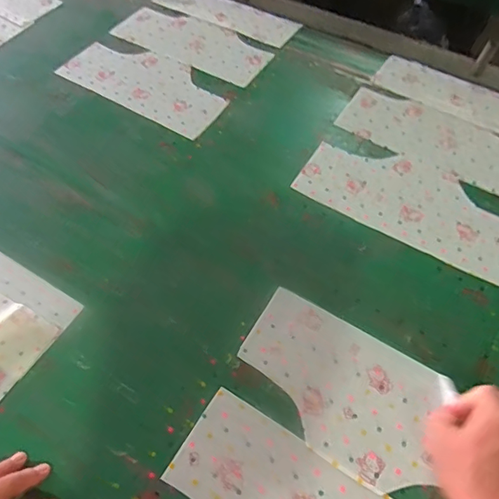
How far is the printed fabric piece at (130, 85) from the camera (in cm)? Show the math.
Endpoints: (81, 51), (217, 118)
Physical size ≈ 28.6 cm
Size in pixels = √((217 - 81)² + (118 - 51)²) = 152 px
Focal length ≈ 470 px
Depth = focal length × physical size / size in pixels = 470 × 28.6 / 152 = 88.4 cm
